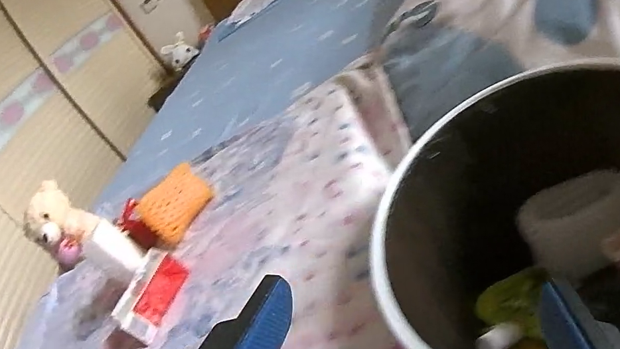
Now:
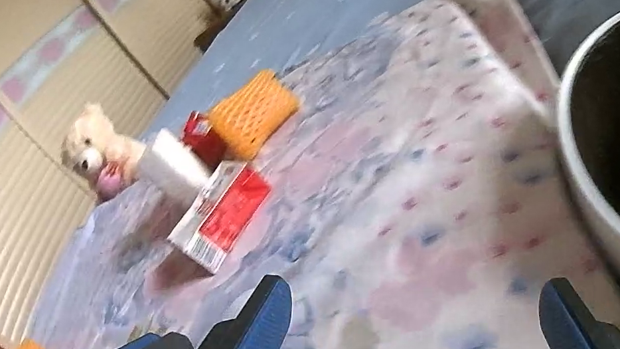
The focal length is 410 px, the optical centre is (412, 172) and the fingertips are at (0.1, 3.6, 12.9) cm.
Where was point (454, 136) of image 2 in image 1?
[314, 233]
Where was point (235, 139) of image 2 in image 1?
[160, 228]
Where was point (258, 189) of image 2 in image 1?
[178, 273]
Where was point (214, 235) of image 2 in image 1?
[146, 313]
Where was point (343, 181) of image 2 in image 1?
[237, 270]
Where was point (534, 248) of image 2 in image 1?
[355, 336]
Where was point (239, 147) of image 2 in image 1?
[165, 234]
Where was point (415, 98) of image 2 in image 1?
[296, 192]
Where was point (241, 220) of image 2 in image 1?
[167, 299]
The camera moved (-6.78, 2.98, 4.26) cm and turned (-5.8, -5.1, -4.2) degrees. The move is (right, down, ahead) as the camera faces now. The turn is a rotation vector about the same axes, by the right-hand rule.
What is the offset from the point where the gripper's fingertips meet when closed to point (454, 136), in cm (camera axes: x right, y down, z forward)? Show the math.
In image 1: (314, 233)
Lens distortion: small
Without the rotation = (314, 233) rotated by (5.8, 5.1, 4.2) degrees = (350, 185)
Disparity in x = 350 - 454 = -104 px
Pixels from centre = 350 - 412 = -62 px
Depth = (focal length * move right - pixels from centre * move ahead) / disparity = (410 * (-6.78) - (-62) * 4.26) / (-104) = (-2779.8 - (-264.12)) / (-104) = -2515.68 / (-104) = 24.2 cm
Right of the camera = (x - centre x) * depth / focal length = (454 - 412) * 24.2 / 410 = 2.5 cm
Down from the camera = (y - centre y) * depth / focal length = (136 - 172) * 24.2 / 410 = -2.1 cm
From the fingertips = (right, down, depth) - fingertips = (2.5, -2.1, 24.2) - (0.1, 3.6, 12.9) = (2.4, -5.7, 11.3) cm
Is that point where the fingertips would close? no
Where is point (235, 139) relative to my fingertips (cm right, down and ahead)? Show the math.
In image 1: (160, 228)
Lens distortion: too large to triangulate
Depth by eye ≈ 33.1 cm
Right of the camera ≈ -15.3 cm
Down from the camera ≈ -2.8 cm
From the fingertips = (right, down, depth) - fingertips = (-15.3, -2.8, 33.1) - (0.1, 3.6, 12.9) = (-15.4, -6.4, 20.2) cm
Is that point where the fingertips would close? no
